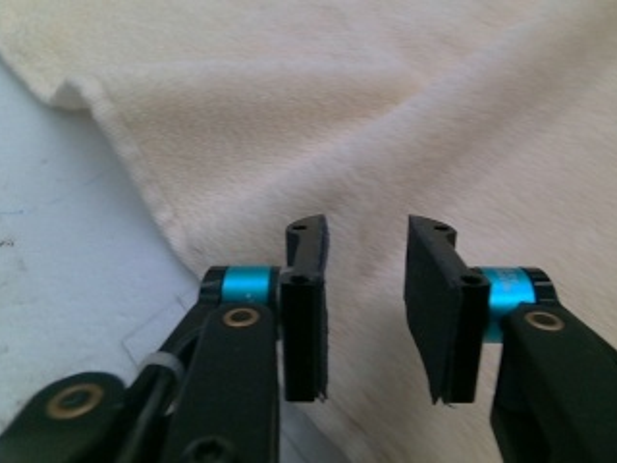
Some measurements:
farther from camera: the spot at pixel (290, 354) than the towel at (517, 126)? no
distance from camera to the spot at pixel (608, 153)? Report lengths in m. approximately 0.153m
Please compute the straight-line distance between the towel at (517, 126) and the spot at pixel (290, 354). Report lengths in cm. approximately 12.8cm
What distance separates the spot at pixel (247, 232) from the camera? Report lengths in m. approximately 0.116m
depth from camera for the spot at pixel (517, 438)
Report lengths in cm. approximately 6.7cm
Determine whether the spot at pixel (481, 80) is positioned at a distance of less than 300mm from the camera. yes
